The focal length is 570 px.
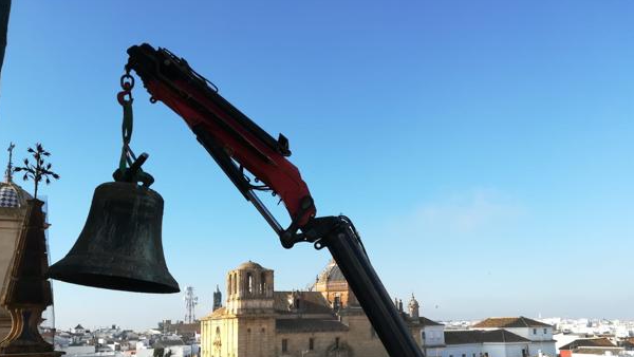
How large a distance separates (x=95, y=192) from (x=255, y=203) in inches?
54.9

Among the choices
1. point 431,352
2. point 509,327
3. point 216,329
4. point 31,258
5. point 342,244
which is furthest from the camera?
point 509,327

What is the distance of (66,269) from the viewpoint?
3.38 metres

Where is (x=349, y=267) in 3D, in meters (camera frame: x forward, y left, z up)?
(4.55, -0.26, -0.71)

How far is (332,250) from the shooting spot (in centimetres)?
462

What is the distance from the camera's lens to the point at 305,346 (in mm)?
44909

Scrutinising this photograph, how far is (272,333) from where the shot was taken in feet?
143

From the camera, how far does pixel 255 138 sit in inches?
180

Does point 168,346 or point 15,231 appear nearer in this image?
point 15,231

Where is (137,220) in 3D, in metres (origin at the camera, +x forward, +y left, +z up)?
(3.64, 1.14, -0.27)

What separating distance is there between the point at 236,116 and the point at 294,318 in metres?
45.0

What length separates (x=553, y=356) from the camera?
2431 inches

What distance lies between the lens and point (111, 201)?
362cm

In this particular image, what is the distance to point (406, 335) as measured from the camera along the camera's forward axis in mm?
4534

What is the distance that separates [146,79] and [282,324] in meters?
42.5

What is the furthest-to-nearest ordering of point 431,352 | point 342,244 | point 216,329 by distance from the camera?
point 431,352 > point 216,329 > point 342,244

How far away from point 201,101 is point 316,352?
4352cm

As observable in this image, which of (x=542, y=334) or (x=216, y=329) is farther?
(x=542, y=334)

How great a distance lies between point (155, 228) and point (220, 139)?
3.45 feet

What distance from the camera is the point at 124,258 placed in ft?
11.5

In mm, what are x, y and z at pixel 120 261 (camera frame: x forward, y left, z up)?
(3476, 1189, -503)

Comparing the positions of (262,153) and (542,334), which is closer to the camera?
(262,153)

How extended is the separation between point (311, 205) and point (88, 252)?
5.89ft
